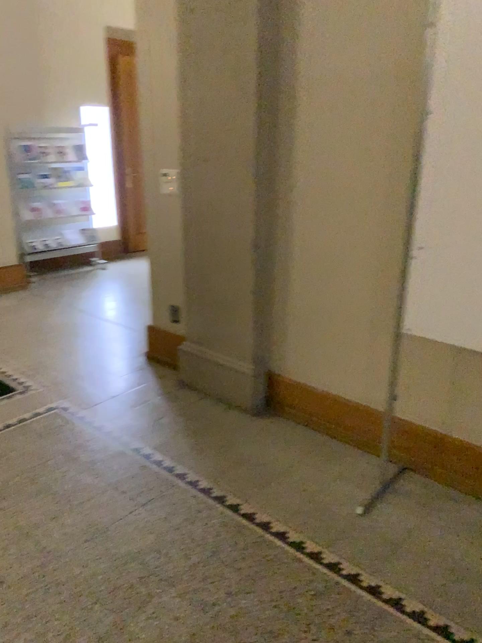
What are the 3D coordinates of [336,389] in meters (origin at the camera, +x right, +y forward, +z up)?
(0.49, 2.69, -0.38)

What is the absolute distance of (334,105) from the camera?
2.34m

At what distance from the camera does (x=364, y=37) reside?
7.14 feet

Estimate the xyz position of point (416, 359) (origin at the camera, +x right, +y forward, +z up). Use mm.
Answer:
(783, 2352, -198)

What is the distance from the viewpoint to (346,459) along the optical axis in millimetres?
2537

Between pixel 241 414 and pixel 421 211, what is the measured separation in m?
1.54

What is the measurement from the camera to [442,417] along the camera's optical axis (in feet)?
7.60

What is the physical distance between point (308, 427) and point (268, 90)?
5.55ft

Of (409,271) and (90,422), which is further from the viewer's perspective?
(90,422)

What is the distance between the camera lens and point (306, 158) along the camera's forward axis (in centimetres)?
250

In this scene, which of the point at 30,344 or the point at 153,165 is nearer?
the point at 153,165

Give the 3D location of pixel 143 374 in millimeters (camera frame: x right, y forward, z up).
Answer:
(-627, 3436, -387)

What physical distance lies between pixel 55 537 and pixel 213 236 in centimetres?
163

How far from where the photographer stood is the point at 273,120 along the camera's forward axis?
2.54m

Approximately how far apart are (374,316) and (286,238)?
60 centimetres

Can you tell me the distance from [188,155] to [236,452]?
1573 mm

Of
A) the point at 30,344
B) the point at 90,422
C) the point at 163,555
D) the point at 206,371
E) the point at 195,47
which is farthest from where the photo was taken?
the point at 30,344

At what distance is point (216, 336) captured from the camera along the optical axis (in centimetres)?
304

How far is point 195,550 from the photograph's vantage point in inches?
77.8

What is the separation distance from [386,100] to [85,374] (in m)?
2.39

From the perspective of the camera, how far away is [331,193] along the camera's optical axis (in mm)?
2457

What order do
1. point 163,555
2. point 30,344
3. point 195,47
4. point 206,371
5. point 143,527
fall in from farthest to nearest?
point 30,344, point 206,371, point 195,47, point 143,527, point 163,555
